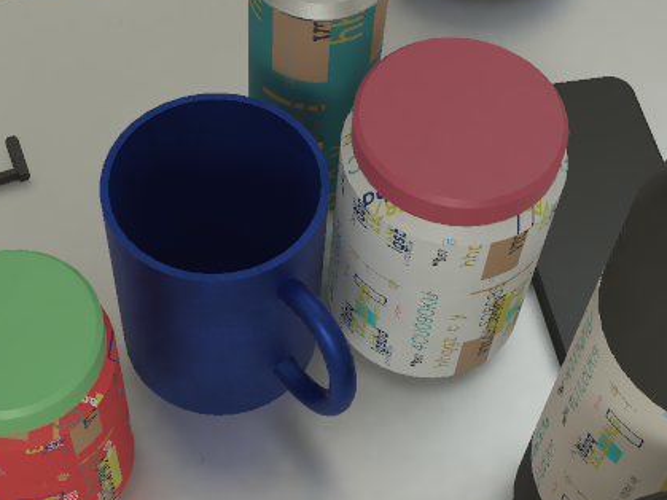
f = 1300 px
1. The mug at (223, 218) vs the can at (315, 23), which is nearer the lens?
can
2. Can you tell if pixel (427, 215) is closer to the camera than pixel (411, 354)?
Yes.
3. Check: the jar at (24, 392) nearer than 30 cm to camera?
No.
4. Give me the depth of pixel (438, 480). [cm] Number only.
51.1
5. Please report the distance between the lens and pixel (29, 99). [cm] Number only.
60.0
6. Judge whether pixel (384, 163) lies more than 100 cm away from the camera.
No.
